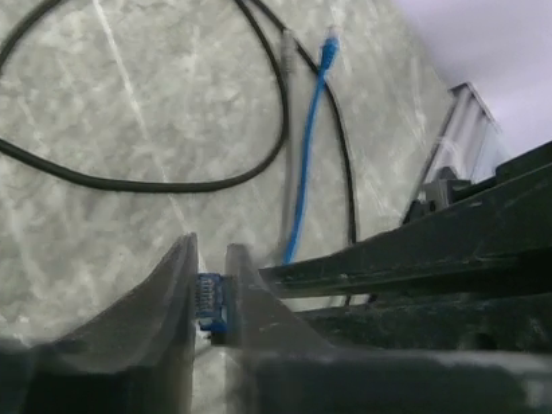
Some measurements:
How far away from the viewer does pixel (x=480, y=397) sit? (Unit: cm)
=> roughly 3.3 centimeters
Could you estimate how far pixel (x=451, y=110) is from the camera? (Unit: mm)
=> roughly 703 millimeters
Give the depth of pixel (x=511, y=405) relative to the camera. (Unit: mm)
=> roughly 33 millimeters
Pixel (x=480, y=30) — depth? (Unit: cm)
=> roughly 70.0 centimeters
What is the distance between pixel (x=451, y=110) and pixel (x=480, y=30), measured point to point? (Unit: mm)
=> roughly 112 millimeters
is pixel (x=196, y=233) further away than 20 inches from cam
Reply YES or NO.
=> NO
